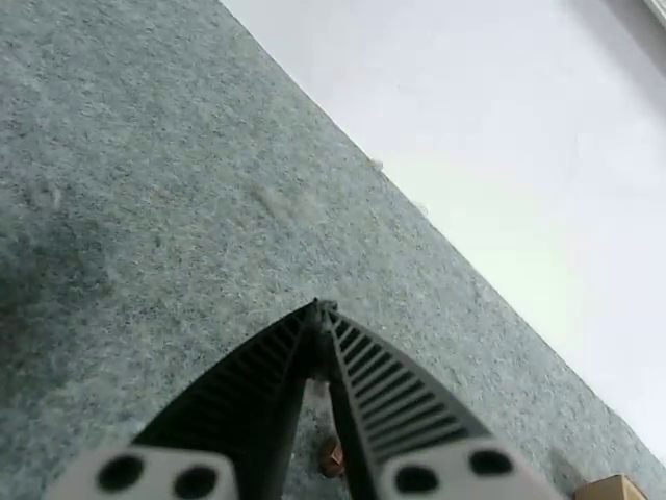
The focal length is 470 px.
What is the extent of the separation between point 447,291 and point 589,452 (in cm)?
19.6

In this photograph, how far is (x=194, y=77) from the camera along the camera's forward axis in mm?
336

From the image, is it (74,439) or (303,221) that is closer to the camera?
(74,439)

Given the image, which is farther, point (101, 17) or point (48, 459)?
point (101, 17)

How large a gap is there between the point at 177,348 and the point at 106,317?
3.3 cm

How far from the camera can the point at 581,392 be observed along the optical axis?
19.02 inches

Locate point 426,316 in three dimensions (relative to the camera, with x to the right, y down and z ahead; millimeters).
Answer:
(73, 51, 367)

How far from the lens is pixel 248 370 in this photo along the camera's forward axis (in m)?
0.105

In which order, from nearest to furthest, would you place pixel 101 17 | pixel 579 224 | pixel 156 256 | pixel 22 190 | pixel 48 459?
1. pixel 48 459
2. pixel 22 190
3. pixel 156 256
4. pixel 101 17
5. pixel 579 224

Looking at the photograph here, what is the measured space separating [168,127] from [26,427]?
0.188 m

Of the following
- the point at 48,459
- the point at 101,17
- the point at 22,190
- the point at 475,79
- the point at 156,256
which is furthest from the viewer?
the point at 475,79

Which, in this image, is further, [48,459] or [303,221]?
[303,221]

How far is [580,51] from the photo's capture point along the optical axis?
363mm

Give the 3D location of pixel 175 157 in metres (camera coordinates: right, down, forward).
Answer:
(-0.093, -0.055, 0.279)

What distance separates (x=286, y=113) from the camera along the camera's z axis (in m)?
0.395

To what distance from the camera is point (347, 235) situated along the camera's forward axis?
0.355m

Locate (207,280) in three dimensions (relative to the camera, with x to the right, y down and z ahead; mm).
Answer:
(-65, 16, 245)

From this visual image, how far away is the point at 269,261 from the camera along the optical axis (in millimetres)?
283

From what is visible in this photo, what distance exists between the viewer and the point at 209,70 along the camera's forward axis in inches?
13.94

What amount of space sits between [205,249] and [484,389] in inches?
9.52

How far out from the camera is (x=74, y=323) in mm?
190

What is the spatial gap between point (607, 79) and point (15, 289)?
41.2 cm

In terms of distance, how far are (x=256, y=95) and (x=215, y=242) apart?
0.166m
